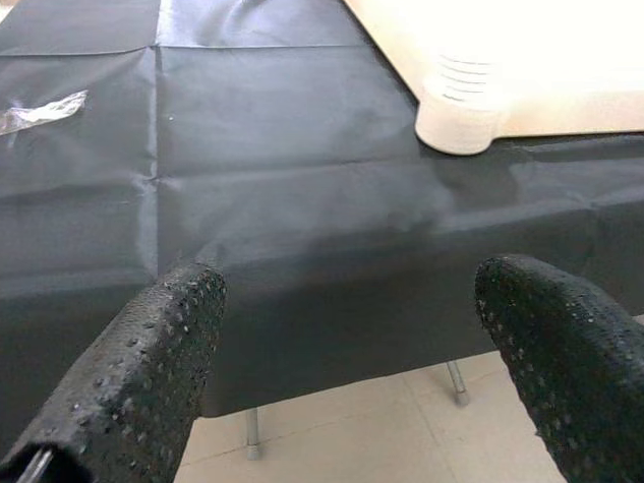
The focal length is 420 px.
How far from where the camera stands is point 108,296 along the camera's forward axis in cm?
19.7

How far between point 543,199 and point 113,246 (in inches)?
10.06

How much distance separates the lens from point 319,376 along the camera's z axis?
0.855 feet

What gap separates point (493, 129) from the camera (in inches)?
10.90

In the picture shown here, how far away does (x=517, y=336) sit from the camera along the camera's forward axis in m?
0.083

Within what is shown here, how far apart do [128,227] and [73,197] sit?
4.1cm

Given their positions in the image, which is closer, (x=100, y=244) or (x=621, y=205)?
(x=100, y=244)

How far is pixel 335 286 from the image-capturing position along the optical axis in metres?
0.225

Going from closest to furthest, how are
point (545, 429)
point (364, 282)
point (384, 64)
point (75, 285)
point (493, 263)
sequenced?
1. point (545, 429)
2. point (493, 263)
3. point (75, 285)
4. point (364, 282)
5. point (384, 64)

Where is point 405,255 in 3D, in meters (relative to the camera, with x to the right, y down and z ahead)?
(0.047, 0.008, 0.232)

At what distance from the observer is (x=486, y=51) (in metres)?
0.259

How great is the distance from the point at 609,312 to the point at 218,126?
0.884 feet

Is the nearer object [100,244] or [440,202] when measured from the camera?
[100,244]

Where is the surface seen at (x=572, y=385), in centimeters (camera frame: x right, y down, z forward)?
(4.2, 2.4, 6.7)

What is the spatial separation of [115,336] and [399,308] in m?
0.199

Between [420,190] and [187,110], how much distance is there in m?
0.179

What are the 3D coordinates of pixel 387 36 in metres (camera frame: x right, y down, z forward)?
(0.064, -0.201, 0.398)

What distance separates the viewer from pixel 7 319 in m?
0.189

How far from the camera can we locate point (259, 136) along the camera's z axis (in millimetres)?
286

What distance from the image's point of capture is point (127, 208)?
0.224 meters

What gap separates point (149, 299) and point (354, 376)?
0.216 meters

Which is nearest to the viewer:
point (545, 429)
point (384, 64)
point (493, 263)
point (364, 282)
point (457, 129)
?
point (545, 429)

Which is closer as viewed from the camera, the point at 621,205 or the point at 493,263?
the point at 493,263
